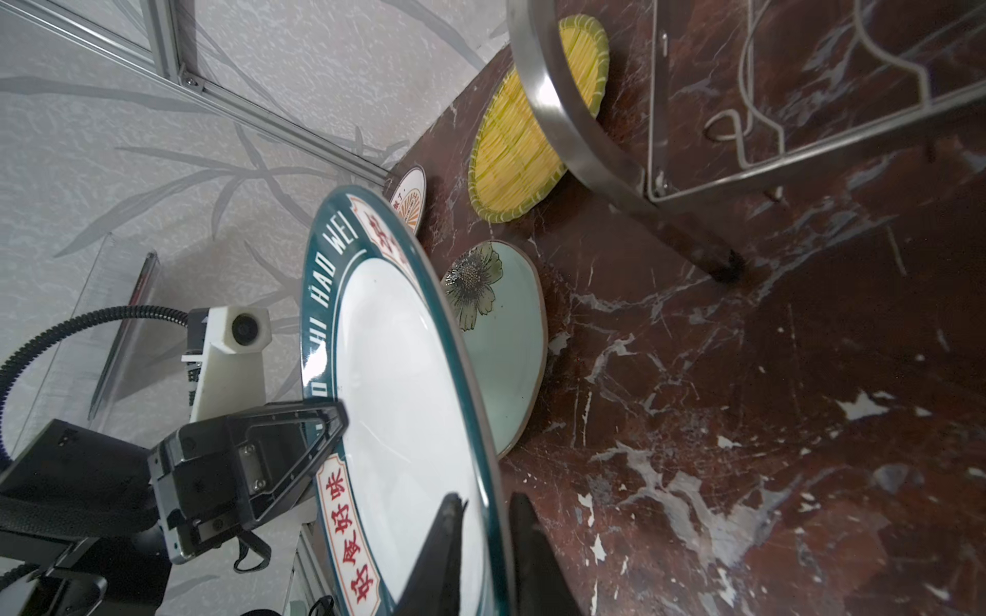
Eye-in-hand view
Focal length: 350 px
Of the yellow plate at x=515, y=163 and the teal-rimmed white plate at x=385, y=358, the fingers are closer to the teal-rimmed white plate.
